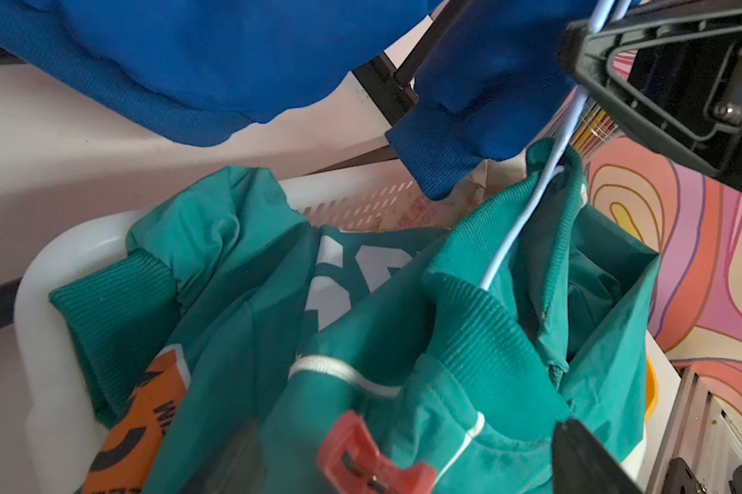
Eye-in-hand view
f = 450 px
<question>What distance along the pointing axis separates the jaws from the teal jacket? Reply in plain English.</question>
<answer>Roughly 4.4 centimeters ahead of the tips.</answer>
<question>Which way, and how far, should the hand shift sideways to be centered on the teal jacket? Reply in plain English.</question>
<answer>Should be 2.4 centimeters to the left.</answer>
